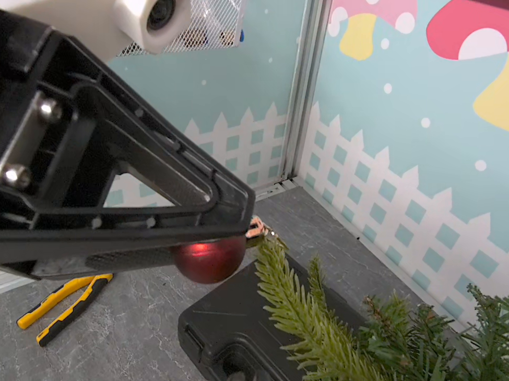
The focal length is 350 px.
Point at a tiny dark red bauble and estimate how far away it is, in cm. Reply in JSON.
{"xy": [205, 262], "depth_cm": 12.3}
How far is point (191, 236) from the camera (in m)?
0.114
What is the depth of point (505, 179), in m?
0.459
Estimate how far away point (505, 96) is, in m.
0.435
